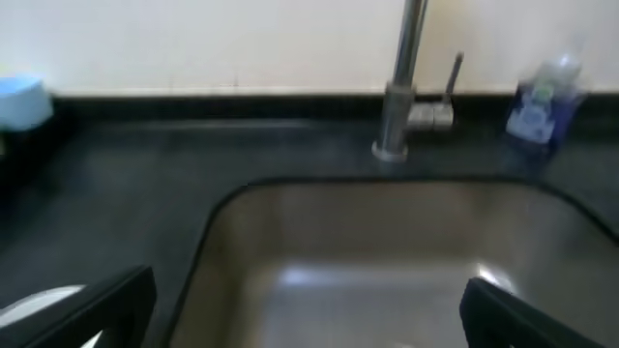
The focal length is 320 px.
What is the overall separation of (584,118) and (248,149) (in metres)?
0.554

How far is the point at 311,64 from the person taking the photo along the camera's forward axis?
1.564 feet

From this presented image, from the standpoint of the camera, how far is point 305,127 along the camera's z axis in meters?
0.503

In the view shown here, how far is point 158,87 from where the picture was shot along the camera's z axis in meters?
0.498

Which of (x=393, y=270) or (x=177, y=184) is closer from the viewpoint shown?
(x=177, y=184)

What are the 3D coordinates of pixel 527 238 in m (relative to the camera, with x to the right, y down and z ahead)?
(0.288, 0.080, 0.412)

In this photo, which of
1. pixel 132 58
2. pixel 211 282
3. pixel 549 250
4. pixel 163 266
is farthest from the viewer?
pixel 132 58

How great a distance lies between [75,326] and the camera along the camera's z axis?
0.066m

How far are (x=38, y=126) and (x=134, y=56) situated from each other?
163 mm

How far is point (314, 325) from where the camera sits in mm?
387

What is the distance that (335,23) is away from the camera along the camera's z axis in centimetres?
44.3

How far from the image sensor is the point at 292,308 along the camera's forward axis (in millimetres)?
405

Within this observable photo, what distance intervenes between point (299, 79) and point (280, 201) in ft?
0.661

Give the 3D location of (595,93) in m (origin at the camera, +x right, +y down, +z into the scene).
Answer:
(0.460, -0.135, 0.504)

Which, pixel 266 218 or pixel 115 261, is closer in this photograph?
pixel 115 261

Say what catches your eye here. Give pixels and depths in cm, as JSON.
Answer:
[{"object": "soap bottle", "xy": [542, 101], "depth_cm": 42.5}]

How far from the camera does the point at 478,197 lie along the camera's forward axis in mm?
415

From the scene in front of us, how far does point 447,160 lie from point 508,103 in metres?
0.178
